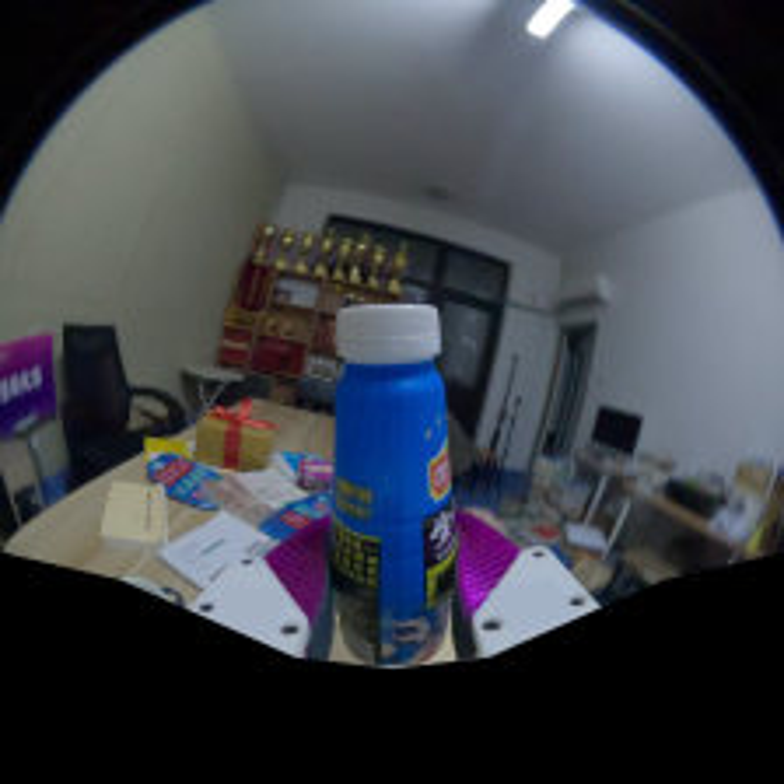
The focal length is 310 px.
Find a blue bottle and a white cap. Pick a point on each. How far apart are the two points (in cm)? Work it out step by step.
Blue bottle: at (390, 474), depth ≈ 8.6 cm
White cap: at (386, 337), depth ≈ 8.6 cm
Gap in the image plane ≈ 3.9 cm
Depth gap = 8.6 − 8.6 = 0.0 cm
Total distance = √(gap in the image plane² + depth gap²) = √(3.9² + 0.0²) = 3.9 cm
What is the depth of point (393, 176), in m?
2.58
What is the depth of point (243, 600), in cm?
6.5
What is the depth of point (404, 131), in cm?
175.7
